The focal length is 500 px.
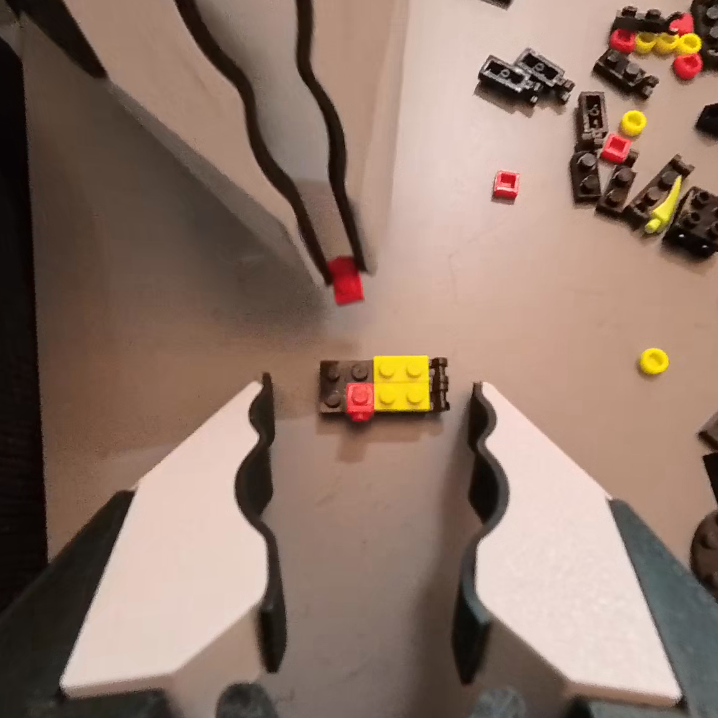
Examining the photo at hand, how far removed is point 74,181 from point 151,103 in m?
0.087

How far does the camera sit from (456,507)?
5.70 inches

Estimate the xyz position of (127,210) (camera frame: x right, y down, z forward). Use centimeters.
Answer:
(-7.6, -4.6, 17.7)

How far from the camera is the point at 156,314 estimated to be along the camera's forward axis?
6.50 inches

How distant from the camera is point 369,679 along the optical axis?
0.426ft

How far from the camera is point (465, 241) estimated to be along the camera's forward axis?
0.173 metres

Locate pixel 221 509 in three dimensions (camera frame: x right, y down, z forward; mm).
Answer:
(-24, 27, 85)

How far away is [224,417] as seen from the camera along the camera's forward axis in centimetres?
11.3

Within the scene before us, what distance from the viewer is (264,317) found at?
0.165 metres

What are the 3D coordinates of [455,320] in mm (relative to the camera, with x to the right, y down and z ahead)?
(31, -10, 164)

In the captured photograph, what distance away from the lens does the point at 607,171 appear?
18.0 cm

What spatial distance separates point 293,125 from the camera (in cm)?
18.6

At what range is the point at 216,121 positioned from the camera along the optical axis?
0.114 m

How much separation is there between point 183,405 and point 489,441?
0.317 feet

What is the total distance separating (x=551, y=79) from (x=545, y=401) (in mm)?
115
